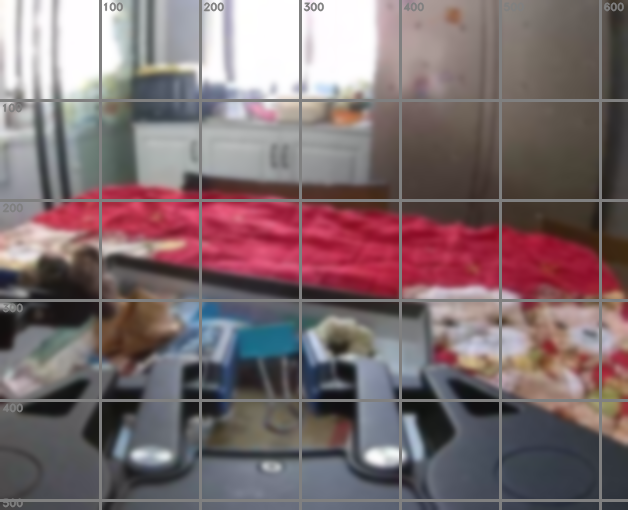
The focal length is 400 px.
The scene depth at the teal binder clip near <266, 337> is 0.14 m.
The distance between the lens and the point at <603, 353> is 0.30 m.
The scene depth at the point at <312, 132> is 1.80 m.
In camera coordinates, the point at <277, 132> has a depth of 1.84 m.
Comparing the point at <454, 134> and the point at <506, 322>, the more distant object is the point at <454, 134>.
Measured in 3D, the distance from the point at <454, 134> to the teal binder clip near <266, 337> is 1.35 m.
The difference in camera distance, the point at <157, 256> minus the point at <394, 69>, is -0.80 m.
